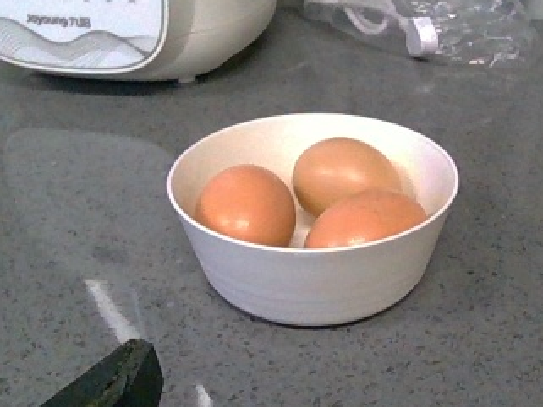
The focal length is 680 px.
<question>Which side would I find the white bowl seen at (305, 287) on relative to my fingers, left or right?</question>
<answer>left</answer>
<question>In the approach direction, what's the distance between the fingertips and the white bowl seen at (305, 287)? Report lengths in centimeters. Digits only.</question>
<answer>12.3</answer>
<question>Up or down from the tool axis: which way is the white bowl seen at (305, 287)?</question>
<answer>down</answer>
